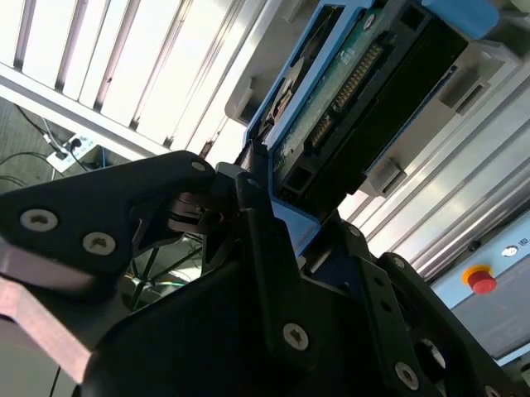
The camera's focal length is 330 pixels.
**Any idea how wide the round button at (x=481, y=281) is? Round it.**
3 cm or so.

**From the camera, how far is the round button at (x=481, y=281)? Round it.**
Roughly 40 cm from the viewpoint.

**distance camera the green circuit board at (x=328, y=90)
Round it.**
Looks like 12 cm.

